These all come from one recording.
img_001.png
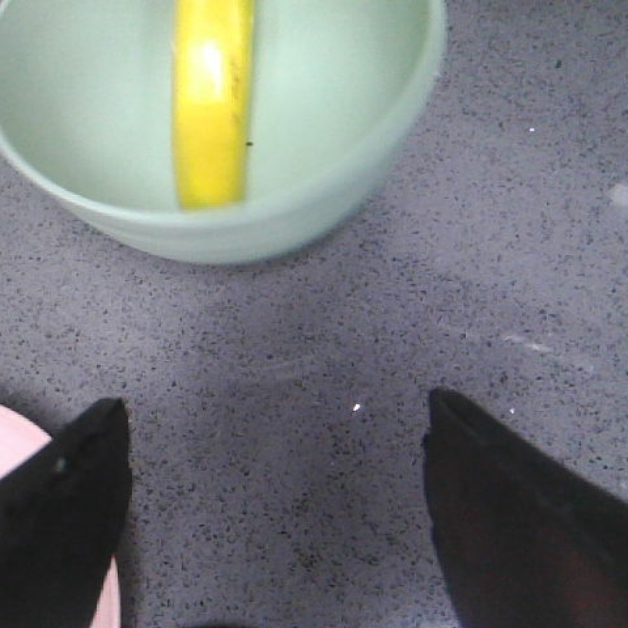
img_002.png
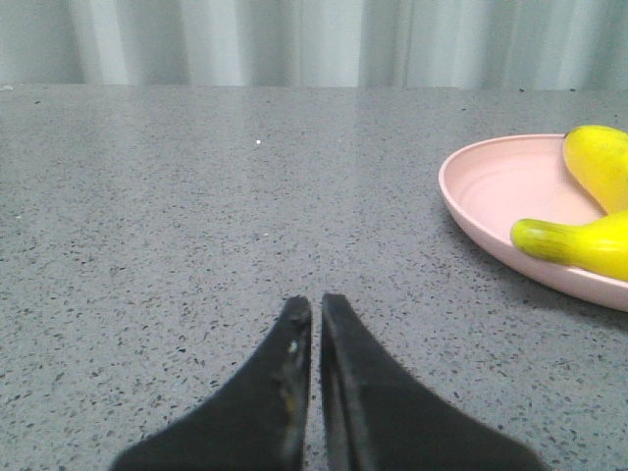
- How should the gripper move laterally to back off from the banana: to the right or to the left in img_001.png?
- right
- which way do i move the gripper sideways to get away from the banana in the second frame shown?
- left
